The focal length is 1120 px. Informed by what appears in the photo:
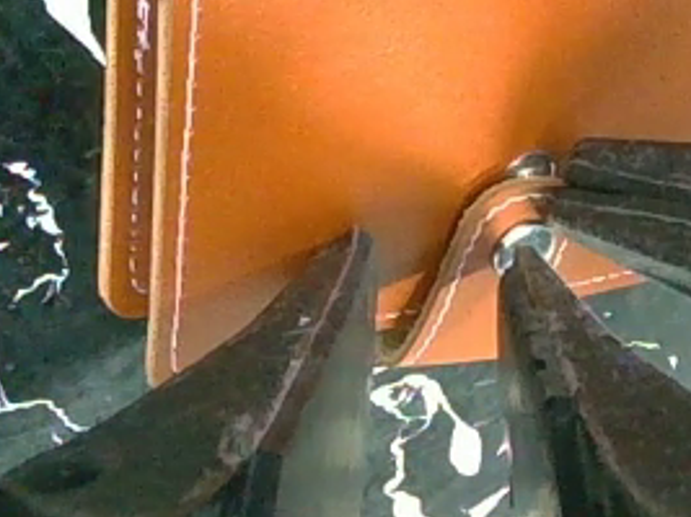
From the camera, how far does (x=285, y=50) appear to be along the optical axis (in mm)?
125

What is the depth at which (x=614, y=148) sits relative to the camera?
0.14 m

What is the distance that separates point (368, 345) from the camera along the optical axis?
148 millimetres

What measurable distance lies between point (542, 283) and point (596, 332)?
1.7cm

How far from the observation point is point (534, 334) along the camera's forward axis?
109mm

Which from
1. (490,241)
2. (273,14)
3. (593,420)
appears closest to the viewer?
(593,420)

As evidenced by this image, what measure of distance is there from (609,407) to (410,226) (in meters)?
0.06

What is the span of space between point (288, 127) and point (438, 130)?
2.1 centimetres

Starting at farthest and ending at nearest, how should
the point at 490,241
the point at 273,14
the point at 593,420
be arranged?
the point at 490,241, the point at 273,14, the point at 593,420

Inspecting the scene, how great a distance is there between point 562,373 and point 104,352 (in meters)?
0.08

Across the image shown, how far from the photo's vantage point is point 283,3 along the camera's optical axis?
12.1 cm

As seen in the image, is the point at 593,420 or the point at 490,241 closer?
the point at 593,420

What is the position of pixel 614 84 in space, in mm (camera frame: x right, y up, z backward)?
(37, 24, -151)

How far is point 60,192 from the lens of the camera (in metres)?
0.14

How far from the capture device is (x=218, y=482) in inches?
2.87

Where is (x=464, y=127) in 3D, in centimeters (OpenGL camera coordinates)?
(1.6, 1.7, -14.3)

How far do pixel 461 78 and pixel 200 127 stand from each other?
3.4cm

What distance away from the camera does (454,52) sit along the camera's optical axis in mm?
136

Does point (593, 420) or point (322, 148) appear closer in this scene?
point (593, 420)

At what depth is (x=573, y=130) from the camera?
15.3 centimetres

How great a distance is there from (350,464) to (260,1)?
0.207ft

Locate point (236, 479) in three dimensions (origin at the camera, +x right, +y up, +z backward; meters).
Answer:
(-0.007, -0.014, -0.074)
